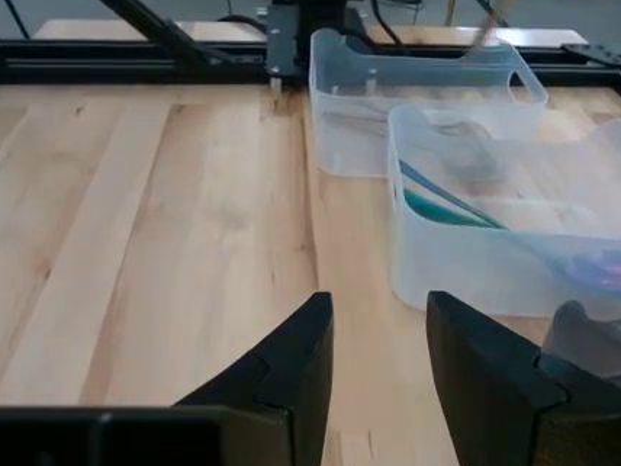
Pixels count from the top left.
- I need to know: is the surface at (3, 51) nearer the camera than the surface at (353, 127) is?
- No
- Which has the larger depth value, the surface at (93, 381) or the surface at (103, 180)?
- The surface at (103, 180)
- how far away is the surface at (305, 170) from the camera in this shot
Round it. Say it as you would aloud.
- Forty-two centimetres
- Which one is farther, camera-wise: the surface at (591, 19) or the surface at (472, 34)?
- The surface at (591, 19)
- Quick check: how far is the surface at (305, 170) from the surface at (103, 180)? Round it. Say it as you would aloud.
- Seventeen centimetres
- From the surface at (353, 127), how far is the surface at (472, 34)? Round it. Say it as you would aloud.
- Thirty-eight centimetres
- dist the surface at (93, 381) to the surface at (591, 19)? Round it. Say it as you would aloud.
- Three hundred sixty-four centimetres
